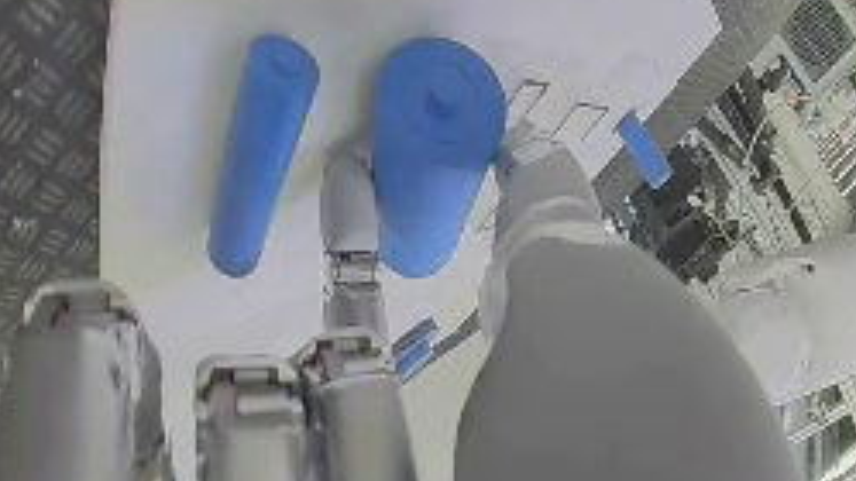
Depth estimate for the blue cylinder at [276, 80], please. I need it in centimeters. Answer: 7.7 centimeters
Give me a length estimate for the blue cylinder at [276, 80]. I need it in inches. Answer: 1.9 inches
